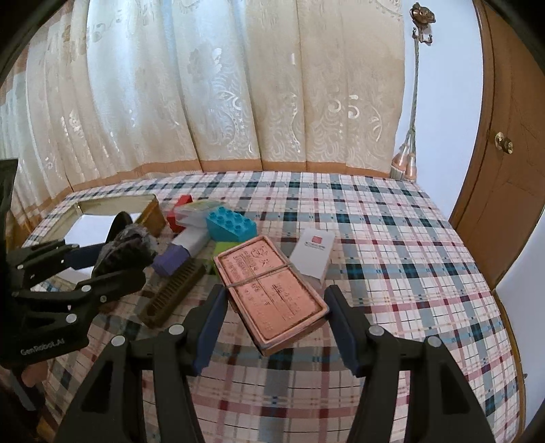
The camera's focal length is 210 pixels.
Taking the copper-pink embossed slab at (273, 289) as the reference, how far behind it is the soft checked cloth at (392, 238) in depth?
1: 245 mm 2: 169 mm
2
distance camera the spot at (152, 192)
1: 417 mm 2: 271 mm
1
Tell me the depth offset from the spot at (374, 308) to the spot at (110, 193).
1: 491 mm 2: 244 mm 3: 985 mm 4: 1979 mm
2
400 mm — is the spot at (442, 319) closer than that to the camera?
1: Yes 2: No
1
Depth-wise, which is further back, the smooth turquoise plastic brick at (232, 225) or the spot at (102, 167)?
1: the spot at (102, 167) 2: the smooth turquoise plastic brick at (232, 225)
1
